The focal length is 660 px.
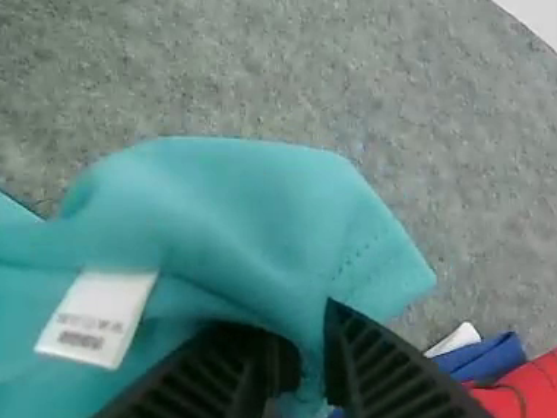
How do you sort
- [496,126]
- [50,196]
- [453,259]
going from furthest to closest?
[496,126] → [453,259] → [50,196]

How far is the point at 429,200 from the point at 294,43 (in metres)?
0.102

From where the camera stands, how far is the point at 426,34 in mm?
371

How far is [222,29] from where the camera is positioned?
288 millimetres

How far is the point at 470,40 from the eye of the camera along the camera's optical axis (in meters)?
0.394

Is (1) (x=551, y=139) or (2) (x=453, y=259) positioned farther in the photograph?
(1) (x=551, y=139)

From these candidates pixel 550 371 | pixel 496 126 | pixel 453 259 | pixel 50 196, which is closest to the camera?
pixel 50 196

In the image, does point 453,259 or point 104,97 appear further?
point 453,259

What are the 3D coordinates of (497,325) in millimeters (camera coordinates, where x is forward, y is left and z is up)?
(326, -110, -59)

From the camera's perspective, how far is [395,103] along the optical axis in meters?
0.337

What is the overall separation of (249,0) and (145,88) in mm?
76

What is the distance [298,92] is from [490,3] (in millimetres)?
199

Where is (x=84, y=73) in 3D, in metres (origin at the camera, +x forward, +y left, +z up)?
(0.246, 0.070, 0.049)

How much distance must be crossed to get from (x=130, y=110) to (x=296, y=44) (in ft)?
0.313

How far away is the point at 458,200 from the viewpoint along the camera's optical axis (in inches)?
13.31

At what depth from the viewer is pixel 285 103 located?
0.971 ft

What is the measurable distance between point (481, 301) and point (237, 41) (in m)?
0.173

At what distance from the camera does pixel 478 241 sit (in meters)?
0.336

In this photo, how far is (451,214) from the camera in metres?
0.332

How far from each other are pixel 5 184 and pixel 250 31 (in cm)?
12.9

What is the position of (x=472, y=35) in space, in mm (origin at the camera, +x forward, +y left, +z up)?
(397, -121, 108)

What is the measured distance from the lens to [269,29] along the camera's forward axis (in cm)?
30.4
